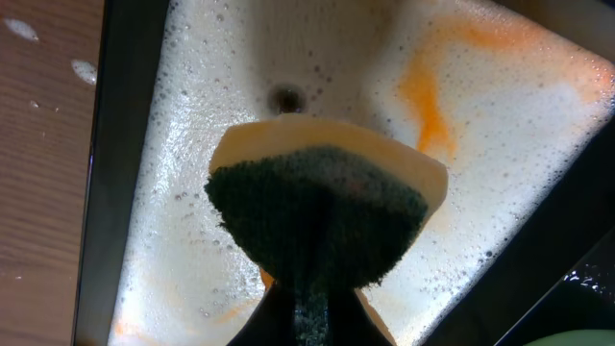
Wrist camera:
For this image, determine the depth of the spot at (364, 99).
13 centimetres
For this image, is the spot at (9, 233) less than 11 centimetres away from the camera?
no
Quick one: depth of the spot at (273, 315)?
6 centimetres
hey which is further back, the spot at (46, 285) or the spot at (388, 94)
the spot at (46, 285)
